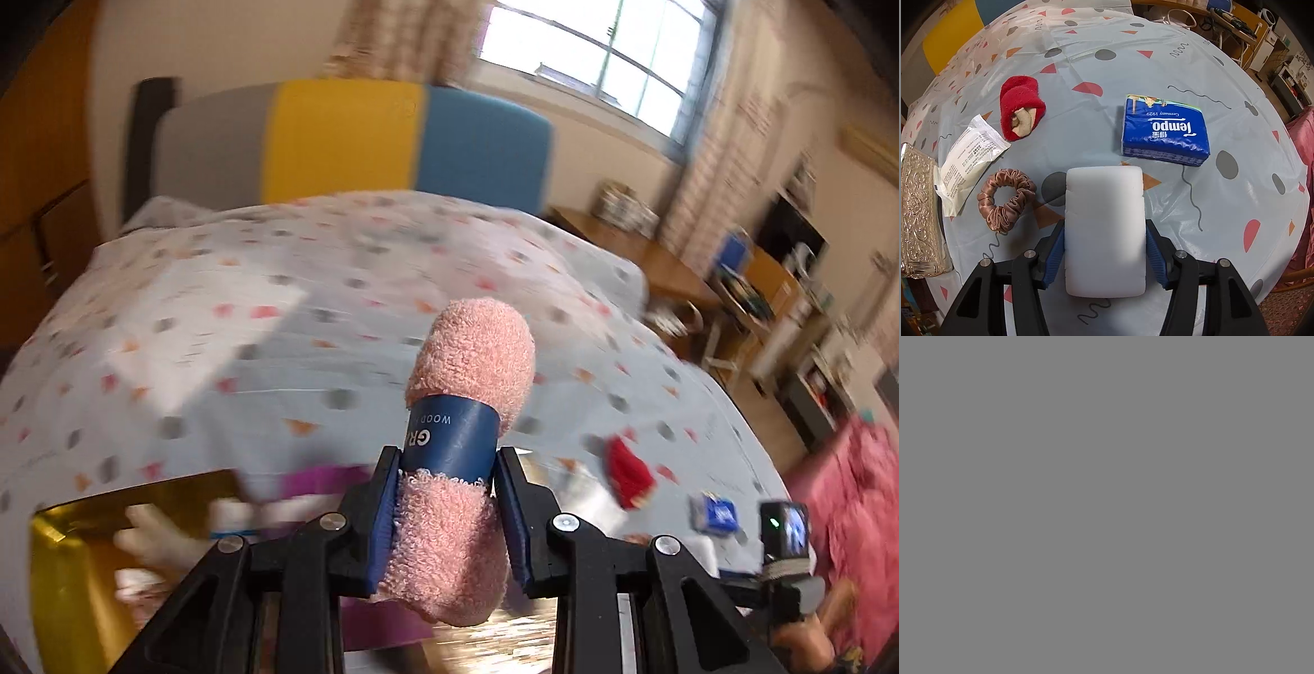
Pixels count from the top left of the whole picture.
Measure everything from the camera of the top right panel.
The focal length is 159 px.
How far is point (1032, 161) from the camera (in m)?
0.14
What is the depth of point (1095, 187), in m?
0.11
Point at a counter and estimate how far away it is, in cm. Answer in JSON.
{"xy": [1159, 65], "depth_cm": 16.8}
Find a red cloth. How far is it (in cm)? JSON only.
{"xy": [1020, 108], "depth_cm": 12.6}
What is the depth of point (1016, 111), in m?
0.12
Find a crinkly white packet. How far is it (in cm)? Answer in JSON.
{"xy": [968, 160], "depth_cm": 12.3}
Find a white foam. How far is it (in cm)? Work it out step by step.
Location: (1105, 232)
Edge pixels: (1064, 232), (1146, 232)
Size in the image = 1146 - 1064 = 82 px
Physical size ≈ 5.6 cm
Distance = focal length × physical size / size in the image = 159 × 5.6 / 82 = 10.9 cm
